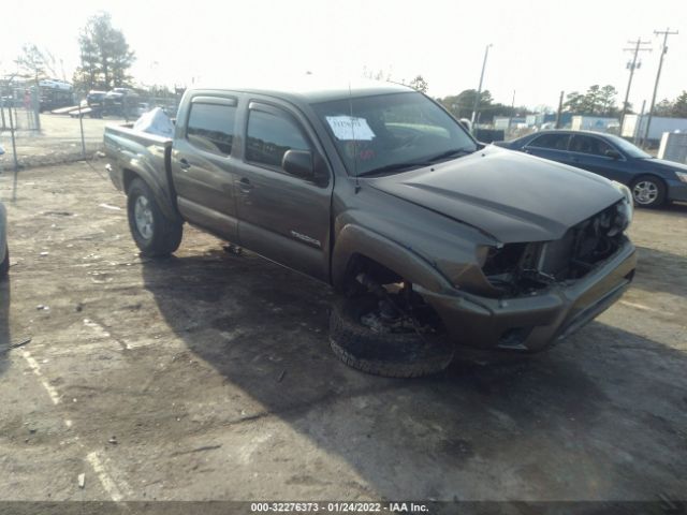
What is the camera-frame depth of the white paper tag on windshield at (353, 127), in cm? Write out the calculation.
Opposite edges: (325, 117), (375, 135)
True size across the line of sight: about 38.6 cm
Size in pixels = sqrt((375 - 325)^2 + (135 - 117)^2) = 53 px
Focal length: about 510 px
Distance = focal length * true size / size in pixels = 510 * 38.6 / 53 = 371.4 cm
